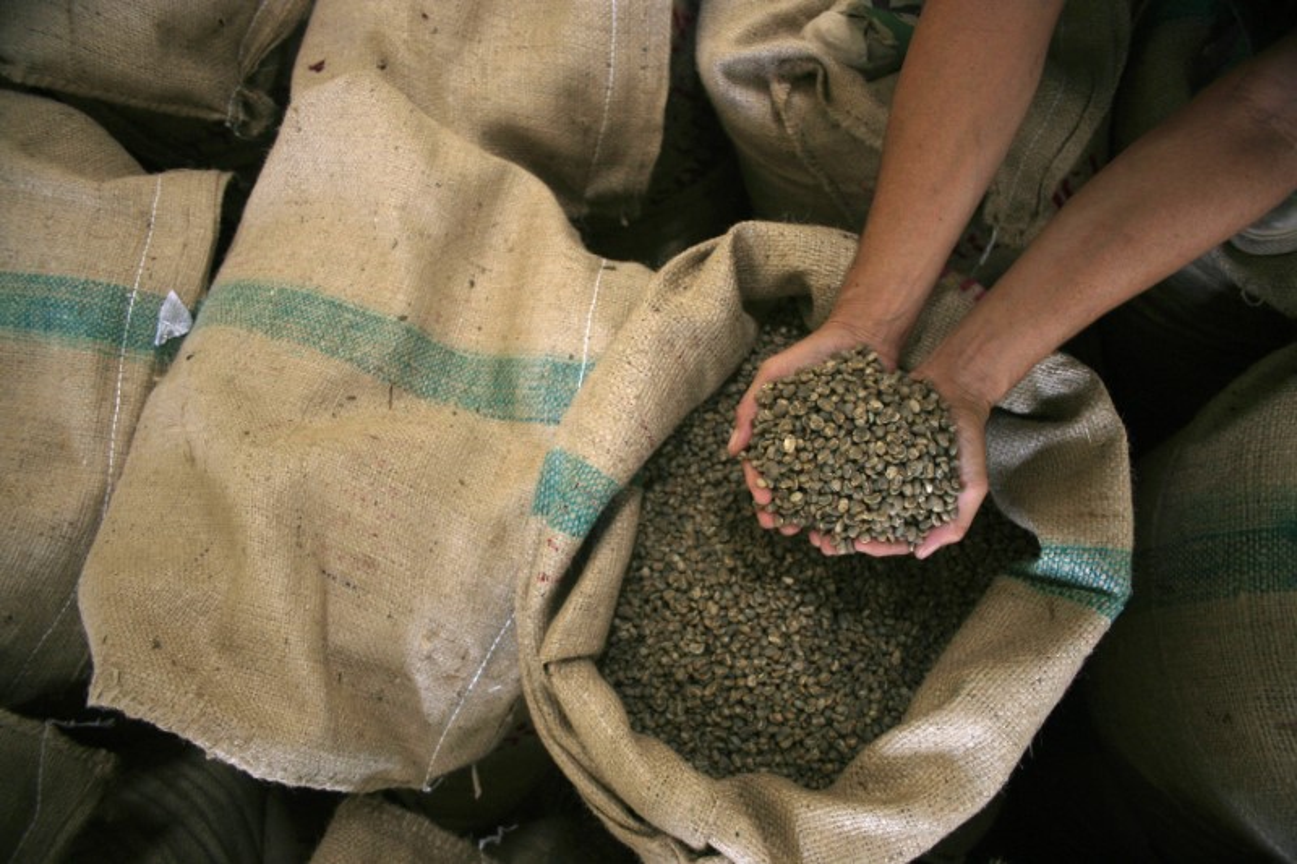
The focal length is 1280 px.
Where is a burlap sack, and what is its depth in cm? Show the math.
Position in the image: (970, 675)
Edges: (527, 524), (1096, 636)
Apparent span = √((1096 - 527)² + (636 - 524)²) = 580 px
True span ≈ 47.0 cm
Distance from the camera = focal length × true span / apparent span = 1280 × 47.0 / 580 = 103.7 cm
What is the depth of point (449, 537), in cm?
107.1
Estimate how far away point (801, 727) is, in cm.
110.1
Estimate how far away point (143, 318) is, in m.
1.16
